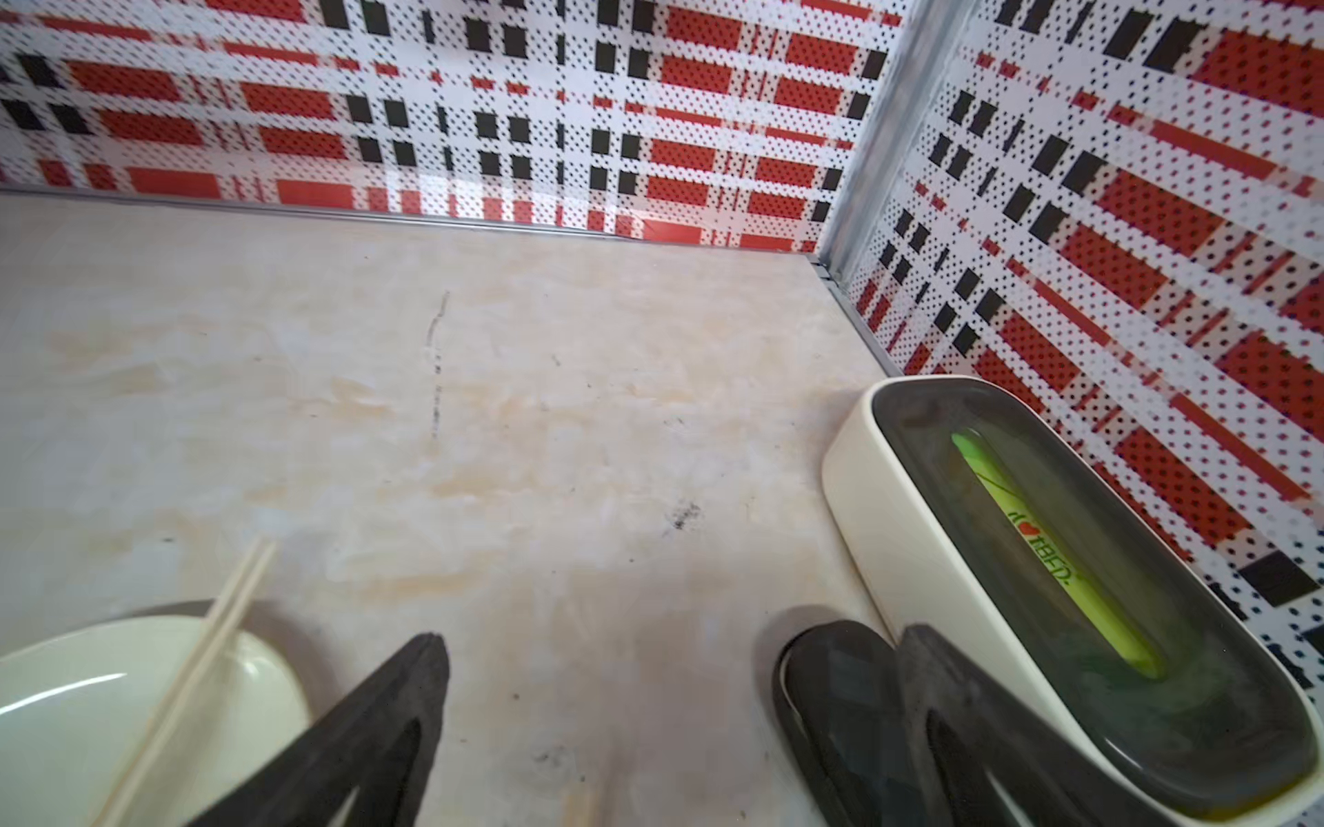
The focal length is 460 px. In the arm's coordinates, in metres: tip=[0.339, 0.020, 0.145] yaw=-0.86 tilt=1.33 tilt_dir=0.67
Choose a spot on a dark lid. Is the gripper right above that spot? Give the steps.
Dark lid: pixel (1075, 573)
Going straight down, the gripper lands at: (620, 822)
Gap right in the picture ≈ 0.203 m
Gap up in the picture ≈ 0.080 m
Picture right, in the arm's axes = (cos(yaw), sin(yaw)) = (cos(-0.86), sin(-0.86)) = (0.652, -0.758)
Picture up, in the arm's axes = (-sin(yaw), cos(yaw)) = (0.758, 0.652)
Move = gap right · picture right + gap up · picture up = 0.203 · (0.652, -0.758) + 0.080 · (0.758, 0.652) = (0.193, -0.102) m
Goal = tip + move = (0.339, 0.020) + (0.193, -0.102) = (0.532, -0.082) m
Length of the move = √(0.193² + (-0.102)²) = 0.218 m
Lined up (within 0.02 m)? 0.218 ≥ 0.02, so no
